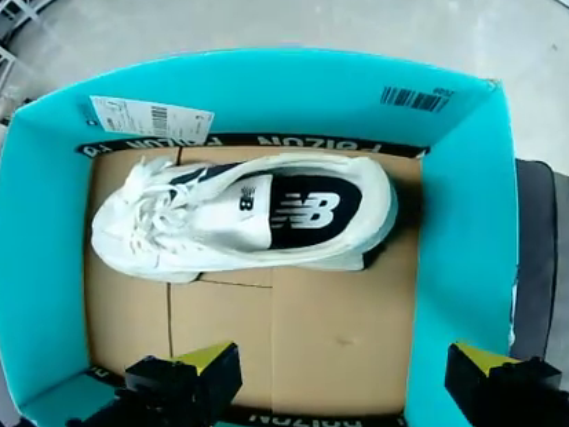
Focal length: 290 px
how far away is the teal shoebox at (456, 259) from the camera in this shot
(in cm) roughly 17.3cm
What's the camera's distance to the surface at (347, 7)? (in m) roughly 1.177m
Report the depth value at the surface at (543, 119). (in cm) roughly 96.5cm
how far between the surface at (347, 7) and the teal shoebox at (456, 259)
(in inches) roughly 58.5in
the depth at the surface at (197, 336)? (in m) roughly 0.274m
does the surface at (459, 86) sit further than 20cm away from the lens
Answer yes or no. no
